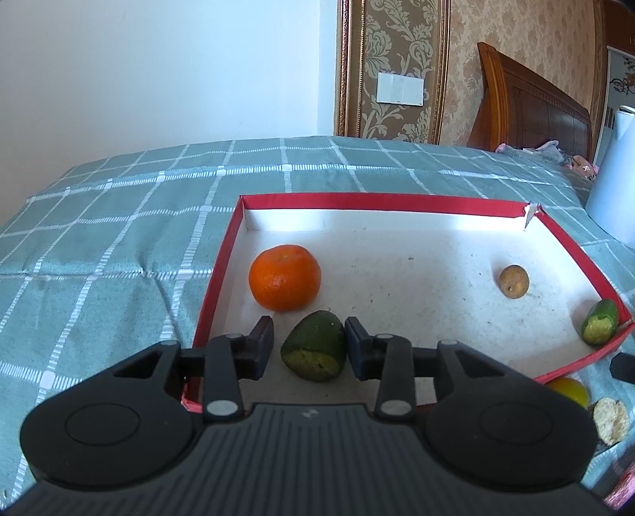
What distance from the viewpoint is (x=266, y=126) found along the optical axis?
0.747 metres

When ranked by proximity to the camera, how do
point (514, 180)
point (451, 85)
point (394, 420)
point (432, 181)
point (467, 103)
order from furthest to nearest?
1. point (467, 103)
2. point (451, 85)
3. point (514, 180)
4. point (432, 181)
5. point (394, 420)

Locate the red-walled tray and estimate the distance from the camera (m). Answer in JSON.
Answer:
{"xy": [381, 202], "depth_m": 0.258}

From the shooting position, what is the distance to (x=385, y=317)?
0.594 ft

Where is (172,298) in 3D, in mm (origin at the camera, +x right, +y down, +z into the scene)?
(-96, 34, 191)

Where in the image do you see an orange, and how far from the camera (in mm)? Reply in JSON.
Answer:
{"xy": [285, 277], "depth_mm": 167}

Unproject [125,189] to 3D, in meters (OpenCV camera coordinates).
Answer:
(-0.255, -0.085, 0.348)

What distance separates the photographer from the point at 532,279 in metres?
0.212

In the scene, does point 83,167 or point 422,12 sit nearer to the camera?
point 83,167

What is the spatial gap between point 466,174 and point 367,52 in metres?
0.464

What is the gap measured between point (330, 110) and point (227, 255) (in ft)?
2.133

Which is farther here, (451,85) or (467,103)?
(467,103)

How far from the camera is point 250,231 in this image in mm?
255

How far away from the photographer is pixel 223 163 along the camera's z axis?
16.25 inches

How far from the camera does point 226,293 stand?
18.0cm

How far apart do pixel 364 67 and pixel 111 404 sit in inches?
32.42

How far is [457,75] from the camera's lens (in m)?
0.829

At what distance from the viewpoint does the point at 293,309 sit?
0.176 meters

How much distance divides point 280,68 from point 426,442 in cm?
81.7
